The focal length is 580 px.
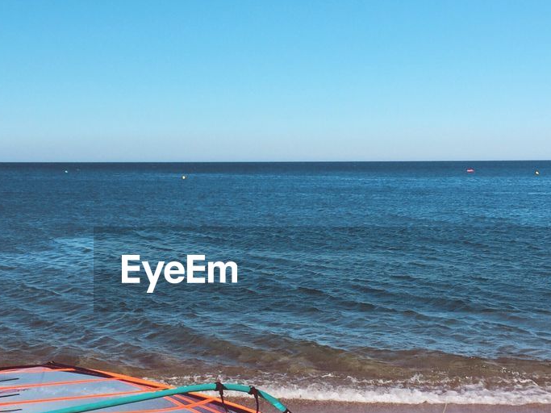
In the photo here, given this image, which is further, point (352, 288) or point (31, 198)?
point (31, 198)

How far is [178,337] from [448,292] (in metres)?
9.06

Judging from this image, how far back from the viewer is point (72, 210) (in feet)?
156

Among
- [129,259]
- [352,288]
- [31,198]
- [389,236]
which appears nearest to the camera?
[352,288]

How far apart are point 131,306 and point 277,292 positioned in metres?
4.63

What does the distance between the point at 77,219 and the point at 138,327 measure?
29021 mm

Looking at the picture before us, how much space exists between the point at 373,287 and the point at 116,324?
837 cm

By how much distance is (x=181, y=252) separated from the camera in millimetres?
26918

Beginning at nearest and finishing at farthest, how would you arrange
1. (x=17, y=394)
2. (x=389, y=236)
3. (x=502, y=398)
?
(x=17, y=394)
(x=502, y=398)
(x=389, y=236)

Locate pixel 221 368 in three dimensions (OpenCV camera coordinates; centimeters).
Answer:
(-114, 342, 1200)

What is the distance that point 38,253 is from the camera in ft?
83.2

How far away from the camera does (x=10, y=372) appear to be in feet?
25.6

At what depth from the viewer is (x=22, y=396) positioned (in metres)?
7.15

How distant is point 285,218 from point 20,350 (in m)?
31.2

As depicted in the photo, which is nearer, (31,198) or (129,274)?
(129,274)

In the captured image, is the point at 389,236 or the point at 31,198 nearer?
the point at 389,236

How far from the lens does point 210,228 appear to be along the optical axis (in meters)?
36.2

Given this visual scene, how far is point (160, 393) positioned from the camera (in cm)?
569

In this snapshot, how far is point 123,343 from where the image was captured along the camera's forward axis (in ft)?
44.0

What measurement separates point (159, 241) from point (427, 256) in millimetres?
13722

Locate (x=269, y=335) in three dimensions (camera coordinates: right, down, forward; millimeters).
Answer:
(-142, 3131, 13907)

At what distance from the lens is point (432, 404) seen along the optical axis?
33.9ft

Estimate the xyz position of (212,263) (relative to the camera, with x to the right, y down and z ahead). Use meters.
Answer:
(-2.58, 2.35, 23.59)
